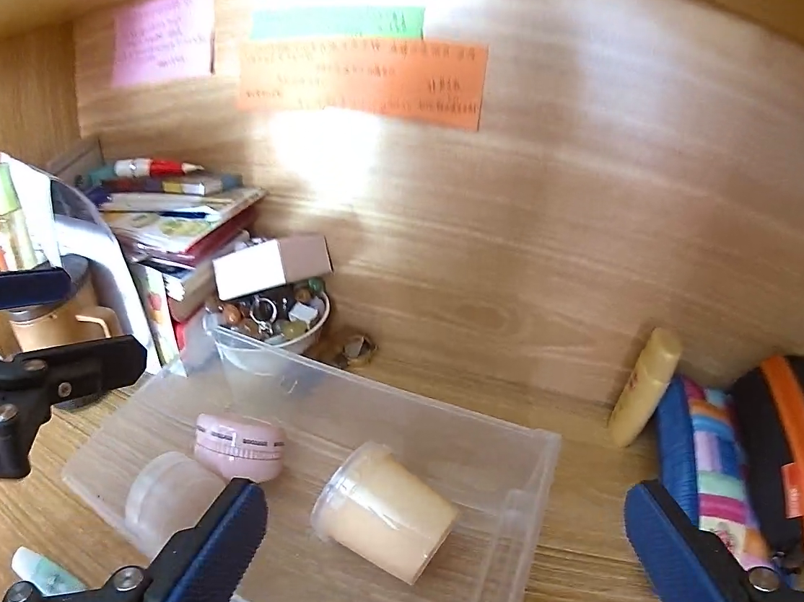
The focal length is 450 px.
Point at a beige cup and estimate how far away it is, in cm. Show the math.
Position in the image: (385, 518)
Edges: (332, 477), (438, 550)
Size in pixels = sqrt((438 - 332)^2 + (550 - 477)^2) = 129 px
True size ≈ 6.7 cm
Distance from the camera = focal length * true size / size in pixels = 450 * 6.7 / 129 = 23.4 cm
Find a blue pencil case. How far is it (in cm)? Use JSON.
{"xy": [704, 461], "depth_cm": 26.0}
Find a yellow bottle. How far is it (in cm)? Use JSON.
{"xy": [646, 388], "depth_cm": 31.1}
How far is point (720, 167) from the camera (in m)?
0.246
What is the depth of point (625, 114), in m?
0.248
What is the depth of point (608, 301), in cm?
33.5
